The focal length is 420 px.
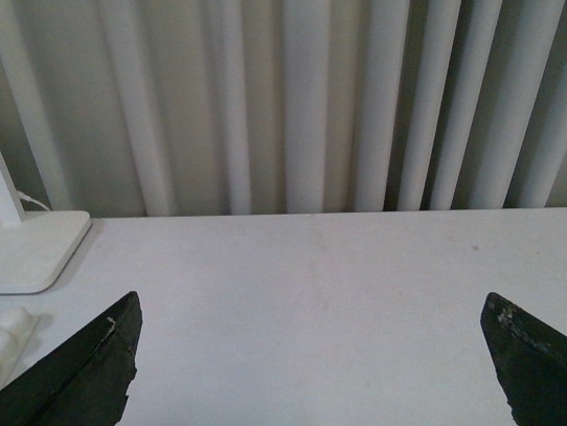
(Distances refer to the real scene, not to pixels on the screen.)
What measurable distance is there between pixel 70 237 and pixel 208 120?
0.806 feet

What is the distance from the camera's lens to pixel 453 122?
1.874 feet

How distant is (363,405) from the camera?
1.137ft

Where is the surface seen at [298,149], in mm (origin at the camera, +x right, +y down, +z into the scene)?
(21, -91, 596)

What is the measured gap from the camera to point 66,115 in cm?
58.7

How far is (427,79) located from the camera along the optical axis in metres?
0.543

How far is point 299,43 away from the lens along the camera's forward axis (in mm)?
522

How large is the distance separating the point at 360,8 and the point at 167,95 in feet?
0.923

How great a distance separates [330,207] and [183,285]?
0.289 metres

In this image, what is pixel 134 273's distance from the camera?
49.3cm

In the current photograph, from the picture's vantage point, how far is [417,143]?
0.590m

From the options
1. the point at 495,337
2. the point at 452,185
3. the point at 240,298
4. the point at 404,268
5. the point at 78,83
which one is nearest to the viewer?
the point at 495,337

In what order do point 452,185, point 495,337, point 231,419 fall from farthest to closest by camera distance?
point 452,185
point 231,419
point 495,337

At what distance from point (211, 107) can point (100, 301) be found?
0.302 meters

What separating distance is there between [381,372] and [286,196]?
1.139ft

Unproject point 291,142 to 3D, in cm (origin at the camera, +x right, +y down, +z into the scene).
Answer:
(1.1, -10.1, 59.9)

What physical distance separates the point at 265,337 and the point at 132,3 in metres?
0.421

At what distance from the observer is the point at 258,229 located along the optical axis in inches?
22.79

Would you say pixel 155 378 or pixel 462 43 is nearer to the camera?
pixel 155 378

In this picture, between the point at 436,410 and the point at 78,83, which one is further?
the point at 78,83

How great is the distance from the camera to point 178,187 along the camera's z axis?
0.659 meters

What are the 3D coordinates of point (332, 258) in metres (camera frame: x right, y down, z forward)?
(0.060, 0.056, 0.522)

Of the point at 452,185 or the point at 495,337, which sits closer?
the point at 495,337
